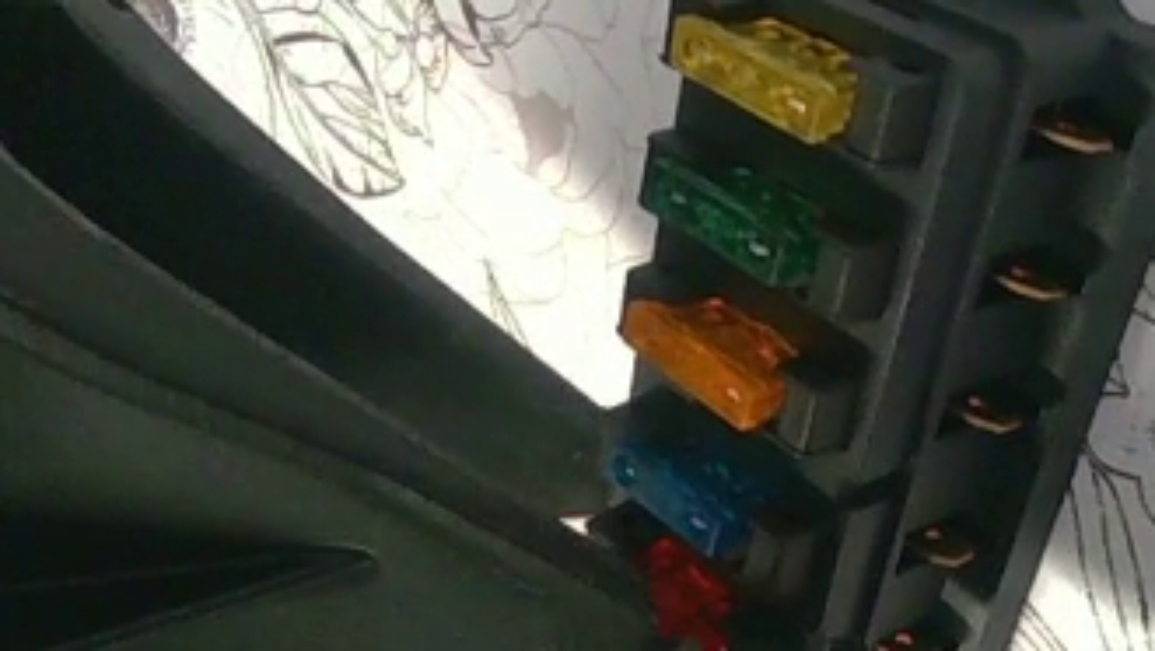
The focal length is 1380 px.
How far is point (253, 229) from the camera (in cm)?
14.7
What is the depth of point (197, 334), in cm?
11.3
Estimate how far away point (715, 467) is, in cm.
14.8
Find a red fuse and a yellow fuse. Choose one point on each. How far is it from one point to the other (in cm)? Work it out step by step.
Red fuse: pixel (691, 596), depth: about 15.1 cm
Yellow fuse: pixel (768, 68), depth: about 12.1 cm
Offset across the image: about 4.9 cm
Depth offset = 15.1 - 12.1 = 3.0 cm
Total distance = sqrt(offset across the image^2 + depth offset^2) = sqrt(4.9^2 + 3.0^2) = 5.7 cm
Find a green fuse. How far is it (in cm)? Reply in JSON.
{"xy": [761, 225], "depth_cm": 12.8}
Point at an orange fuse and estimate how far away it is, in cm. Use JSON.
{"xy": [712, 351], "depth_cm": 13.6}
